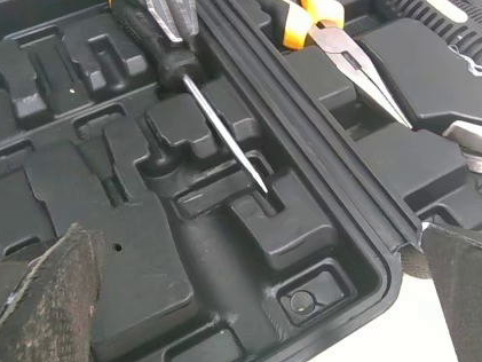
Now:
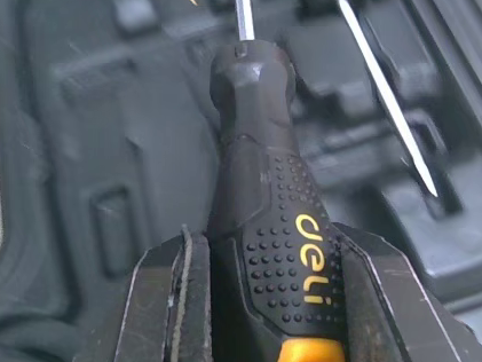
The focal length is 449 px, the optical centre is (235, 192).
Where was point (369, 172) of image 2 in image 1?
[223, 197]
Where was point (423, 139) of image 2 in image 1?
[257, 166]
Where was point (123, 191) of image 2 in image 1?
[36, 241]
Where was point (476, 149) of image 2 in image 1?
[288, 167]
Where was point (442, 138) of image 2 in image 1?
[268, 164]
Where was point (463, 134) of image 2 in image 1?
[279, 159]
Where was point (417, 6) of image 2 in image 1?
[236, 80]
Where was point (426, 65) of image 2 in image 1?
[248, 118]
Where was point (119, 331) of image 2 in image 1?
on the gripper
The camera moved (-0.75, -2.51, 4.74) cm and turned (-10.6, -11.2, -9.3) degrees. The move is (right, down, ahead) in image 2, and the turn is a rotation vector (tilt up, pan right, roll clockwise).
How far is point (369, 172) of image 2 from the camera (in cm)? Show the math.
Same point in image 1: (223, 197)
Lens distortion: small
Without the rotation = (223, 197) rotated by (10.6, 11.2, 9.3) degrees = (318, 118)
Shift in y = 118 − 172 = -54 px
Pixels from centre = 118 − 192 = -74 px
Depth = (focal length × move down − pixels from centre × move ahead) / shift = (449 × (-2.51) − (-74) × 4.74) / (-54) = (-1126.99 − (-350.76)) / (-54) = -776.23 / (-54) = 14.4 cm
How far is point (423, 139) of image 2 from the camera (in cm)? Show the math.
Same point in image 1: (257, 166)
Lens distortion: small
Without the rotation = (257, 166) rotated by (10.6, 11.2, 9.3) degrees = (360, 90)
Shift in x = 360 − 423 = -63 px
Pixels from centre = 360 − 235 = 125 px
Depth = (focal length × move right − pixels from centre × move ahead) / shift = (449 × (-0.75) − 125 × 4.74) / (-63) = (-336.75 − 592.5) / (-63) = -929.25 / (-63) = 14.8 cm
